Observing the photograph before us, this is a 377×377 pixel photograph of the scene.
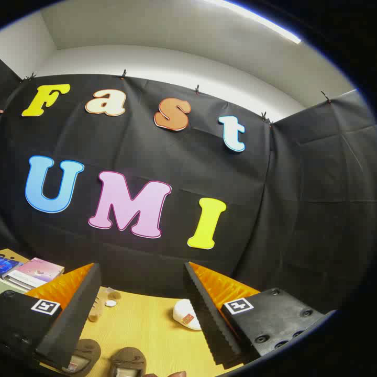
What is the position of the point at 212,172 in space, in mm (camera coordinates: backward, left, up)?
(-936, -133, 99)

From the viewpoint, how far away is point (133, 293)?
632 mm

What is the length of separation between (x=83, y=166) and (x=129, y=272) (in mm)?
674

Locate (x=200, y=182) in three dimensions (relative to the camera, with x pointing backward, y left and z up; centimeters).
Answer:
(-90.7, -6.6, 3.6)

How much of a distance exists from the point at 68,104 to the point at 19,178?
1.963ft

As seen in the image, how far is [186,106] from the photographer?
0.944 metres

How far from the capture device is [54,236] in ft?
2.144

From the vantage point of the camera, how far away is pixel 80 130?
751 millimetres

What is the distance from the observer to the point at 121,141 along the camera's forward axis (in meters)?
0.810

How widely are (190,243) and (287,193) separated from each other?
665mm

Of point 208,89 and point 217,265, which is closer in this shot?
point 217,265

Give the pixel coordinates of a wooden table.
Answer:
(146, 329)

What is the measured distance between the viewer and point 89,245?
70.4 centimetres

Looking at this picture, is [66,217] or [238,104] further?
[238,104]

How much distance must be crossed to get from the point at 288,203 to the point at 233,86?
1076mm

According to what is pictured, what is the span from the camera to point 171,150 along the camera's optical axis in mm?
881

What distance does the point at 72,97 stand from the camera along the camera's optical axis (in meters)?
0.747

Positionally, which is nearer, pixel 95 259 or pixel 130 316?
pixel 130 316
